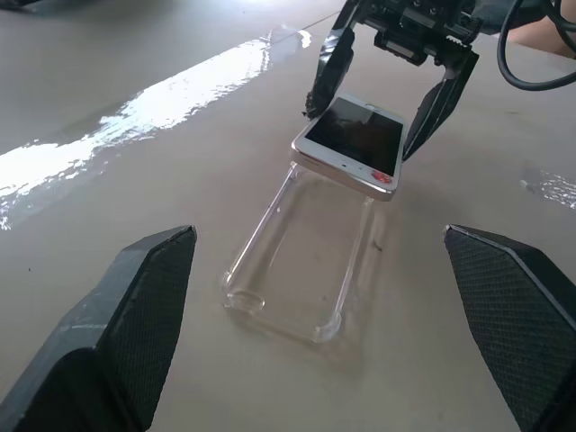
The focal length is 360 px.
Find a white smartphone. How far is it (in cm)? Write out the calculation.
Pixel: (353, 144)
Opposite edges: (311, 123), (401, 164)
Size in the image = √((401 − 311)² + (164 − 123)²) = 99 px
True size ≈ 5.6 cm
Depth = focal length × true size / size in the image = 360 × 5.6 / 99 = 20.4 cm
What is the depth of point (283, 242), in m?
0.197
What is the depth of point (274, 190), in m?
0.225
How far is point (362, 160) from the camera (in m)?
0.190
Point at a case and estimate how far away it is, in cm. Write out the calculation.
Pixel: (291, 278)
Opposite edges: (257, 228), (353, 283)
Size in the image = √((353 − 257)² + (283 − 228)²) = 111 px
True size ≈ 6.0 cm
Depth = focal length × true size / size in the image = 360 × 6.0 / 111 = 19.5 cm
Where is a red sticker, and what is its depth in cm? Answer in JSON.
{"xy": [382, 177], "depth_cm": 18.1}
